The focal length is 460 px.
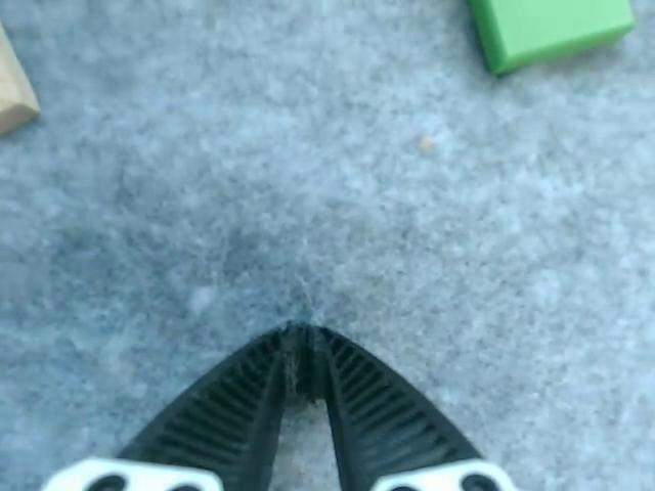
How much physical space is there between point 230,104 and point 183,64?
0.02 m

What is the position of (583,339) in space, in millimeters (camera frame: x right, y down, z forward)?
(68, 26, 130)

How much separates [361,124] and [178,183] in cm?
5.1

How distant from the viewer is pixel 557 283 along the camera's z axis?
130 mm

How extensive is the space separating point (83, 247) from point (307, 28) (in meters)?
0.08

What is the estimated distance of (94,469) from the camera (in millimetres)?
68

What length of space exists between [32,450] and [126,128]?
8.7 cm

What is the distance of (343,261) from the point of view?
126mm

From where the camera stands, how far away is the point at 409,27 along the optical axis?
0.13 metres

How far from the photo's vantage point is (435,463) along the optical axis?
77 mm

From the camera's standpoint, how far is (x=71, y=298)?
0.12 m

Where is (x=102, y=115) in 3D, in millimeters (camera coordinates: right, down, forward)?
(-62, -34, 121)

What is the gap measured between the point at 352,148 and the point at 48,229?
8.2cm

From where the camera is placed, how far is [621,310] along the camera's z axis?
0.430ft

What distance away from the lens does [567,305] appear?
0.13m

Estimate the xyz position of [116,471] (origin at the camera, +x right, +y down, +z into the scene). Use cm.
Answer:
(-3.3, 3.3, 6.8)

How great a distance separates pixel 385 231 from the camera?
0.414 ft
